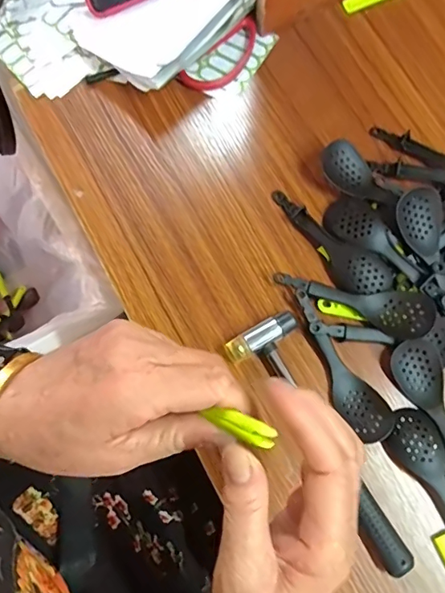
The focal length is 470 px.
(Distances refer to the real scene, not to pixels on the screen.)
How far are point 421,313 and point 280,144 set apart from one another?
0.198m

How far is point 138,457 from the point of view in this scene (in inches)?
9.92

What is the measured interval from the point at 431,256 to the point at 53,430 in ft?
1.040

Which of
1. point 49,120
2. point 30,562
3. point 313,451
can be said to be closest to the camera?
point 313,451

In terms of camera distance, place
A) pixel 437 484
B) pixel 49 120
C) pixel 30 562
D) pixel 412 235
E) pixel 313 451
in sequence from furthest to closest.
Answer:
pixel 49 120 → pixel 412 235 → pixel 437 484 → pixel 30 562 → pixel 313 451

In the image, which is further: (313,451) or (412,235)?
(412,235)

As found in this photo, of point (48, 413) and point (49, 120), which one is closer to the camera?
point (48, 413)

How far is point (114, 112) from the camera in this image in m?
0.448

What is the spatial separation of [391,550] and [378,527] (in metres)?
0.017

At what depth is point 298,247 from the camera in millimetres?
413

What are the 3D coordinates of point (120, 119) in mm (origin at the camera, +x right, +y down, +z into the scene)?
(-94, -163, 446)

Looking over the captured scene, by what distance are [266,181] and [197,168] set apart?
2.51 inches

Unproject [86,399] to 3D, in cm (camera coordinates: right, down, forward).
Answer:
(-6.7, 5.1, 23.5)

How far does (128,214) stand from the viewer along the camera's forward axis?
0.419 m

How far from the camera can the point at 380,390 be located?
0.376 metres

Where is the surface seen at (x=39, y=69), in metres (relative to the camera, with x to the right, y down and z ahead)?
(-0.170, -0.211, 0.455)

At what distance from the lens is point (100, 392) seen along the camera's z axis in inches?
9.20

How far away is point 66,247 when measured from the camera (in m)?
0.620

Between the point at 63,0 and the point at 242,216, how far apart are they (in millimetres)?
275

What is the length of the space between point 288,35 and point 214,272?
0.252m

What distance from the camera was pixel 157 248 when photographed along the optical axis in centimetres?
41.1

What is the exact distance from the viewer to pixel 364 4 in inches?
18.97

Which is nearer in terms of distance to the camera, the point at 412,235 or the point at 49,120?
the point at 412,235
